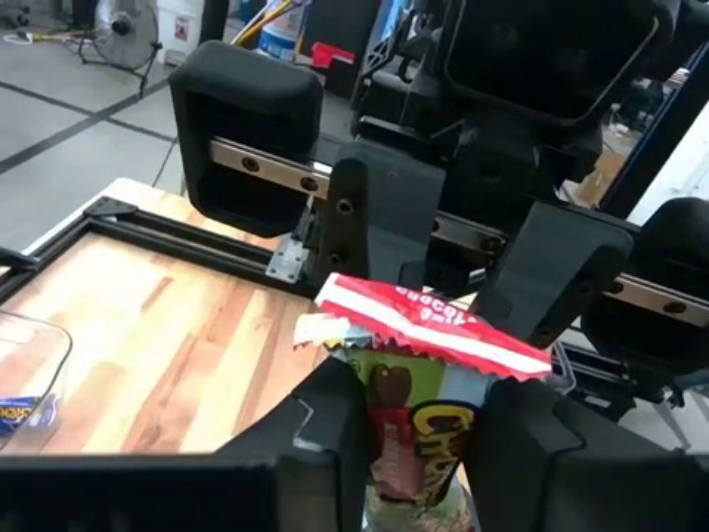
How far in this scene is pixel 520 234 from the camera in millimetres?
123

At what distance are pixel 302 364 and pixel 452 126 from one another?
556mm

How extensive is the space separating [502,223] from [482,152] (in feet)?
0.085

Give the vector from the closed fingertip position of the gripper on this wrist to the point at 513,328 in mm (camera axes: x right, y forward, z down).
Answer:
(26, 8, -5)

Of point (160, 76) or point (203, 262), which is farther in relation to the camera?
point (160, 76)

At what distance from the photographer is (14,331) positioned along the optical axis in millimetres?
565

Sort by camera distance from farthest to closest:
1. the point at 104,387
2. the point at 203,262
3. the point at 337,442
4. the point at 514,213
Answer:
1. the point at 203,262
2. the point at 104,387
3. the point at 514,213
4. the point at 337,442

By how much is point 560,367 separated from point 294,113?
66.1cm

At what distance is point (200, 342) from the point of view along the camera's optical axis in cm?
63.7

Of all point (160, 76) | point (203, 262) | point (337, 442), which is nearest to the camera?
point (337, 442)

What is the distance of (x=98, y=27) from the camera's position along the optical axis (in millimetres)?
3481

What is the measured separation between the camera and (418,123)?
0.143 metres

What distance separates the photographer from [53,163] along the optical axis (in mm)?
2459

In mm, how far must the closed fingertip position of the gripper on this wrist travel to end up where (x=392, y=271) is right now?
21

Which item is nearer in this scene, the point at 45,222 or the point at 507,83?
the point at 507,83

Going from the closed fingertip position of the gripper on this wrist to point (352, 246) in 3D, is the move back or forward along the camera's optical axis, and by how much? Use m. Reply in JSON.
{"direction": "forward", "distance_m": 0.035}

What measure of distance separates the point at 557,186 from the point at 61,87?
12.474 feet

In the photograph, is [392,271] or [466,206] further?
[466,206]

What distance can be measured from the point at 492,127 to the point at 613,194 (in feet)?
1.936

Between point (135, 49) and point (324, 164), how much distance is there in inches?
160.21

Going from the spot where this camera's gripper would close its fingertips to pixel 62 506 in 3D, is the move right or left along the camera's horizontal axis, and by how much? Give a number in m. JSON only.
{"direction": "left", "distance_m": 0.035}

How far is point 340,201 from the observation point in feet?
0.444

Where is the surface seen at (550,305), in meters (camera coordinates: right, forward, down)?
(0.050, 0.119, 0.010)

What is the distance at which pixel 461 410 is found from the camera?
0.075 metres

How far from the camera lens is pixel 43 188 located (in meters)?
2.261

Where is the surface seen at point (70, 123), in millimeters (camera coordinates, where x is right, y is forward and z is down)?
(-1666, 2839, -835)

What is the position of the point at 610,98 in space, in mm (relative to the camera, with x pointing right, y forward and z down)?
(69, 126, -45)
